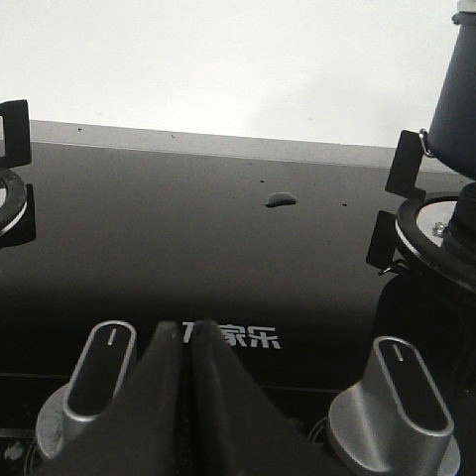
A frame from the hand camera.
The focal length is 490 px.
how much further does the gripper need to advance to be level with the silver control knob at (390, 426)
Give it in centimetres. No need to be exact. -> 2
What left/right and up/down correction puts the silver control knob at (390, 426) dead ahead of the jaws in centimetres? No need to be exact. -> right 6, then down 4
